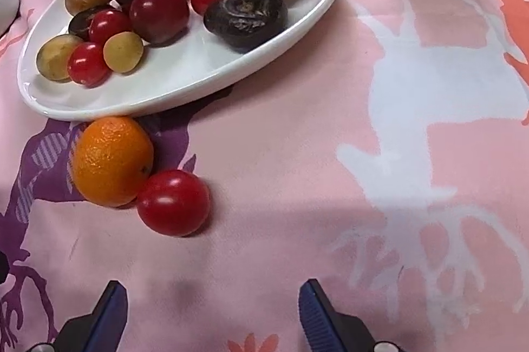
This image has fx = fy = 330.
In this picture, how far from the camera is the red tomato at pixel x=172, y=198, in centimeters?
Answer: 14.0 centimeters
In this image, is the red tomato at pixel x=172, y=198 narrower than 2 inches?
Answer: Yes
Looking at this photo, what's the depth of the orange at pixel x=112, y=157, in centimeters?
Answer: 14.3 centimeters
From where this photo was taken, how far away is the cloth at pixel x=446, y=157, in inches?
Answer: 5.1 inches
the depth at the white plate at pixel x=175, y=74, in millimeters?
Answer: 192 millimeters
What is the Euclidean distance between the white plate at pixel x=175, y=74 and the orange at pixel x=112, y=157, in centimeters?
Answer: 7.9 centimeters
